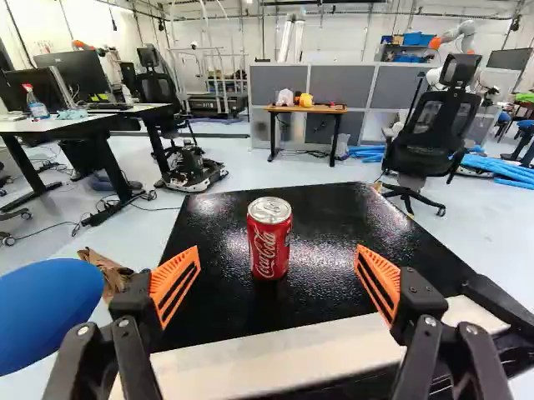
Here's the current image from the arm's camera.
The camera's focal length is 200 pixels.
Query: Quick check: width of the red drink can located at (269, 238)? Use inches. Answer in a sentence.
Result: A gripper closing on the red drink can located at (269, 238) needs an opening of about 2.1 in.
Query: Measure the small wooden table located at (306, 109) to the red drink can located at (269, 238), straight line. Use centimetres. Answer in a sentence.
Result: From the small wooden table located at (306, 109) to the red drink can located at (269, 238) it is 241.0 cm.
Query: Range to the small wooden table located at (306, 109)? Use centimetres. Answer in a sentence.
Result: The camera is separated from the small wooden table located at (306, 109) by 230.9 cm.
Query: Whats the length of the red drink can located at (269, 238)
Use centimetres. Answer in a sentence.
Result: The true length of the red drink can located at (269, 238), not its pixel size, is 11.7 cm.
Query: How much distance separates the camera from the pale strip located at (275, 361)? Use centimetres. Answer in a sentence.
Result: Seen from the camera, the pale strip located at (275, 361) lies at a depth of 20.1 cm.
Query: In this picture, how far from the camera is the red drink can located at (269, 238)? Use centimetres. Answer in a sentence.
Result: The red drink can located at (269, 238) is at a depth of 23.7 cm.
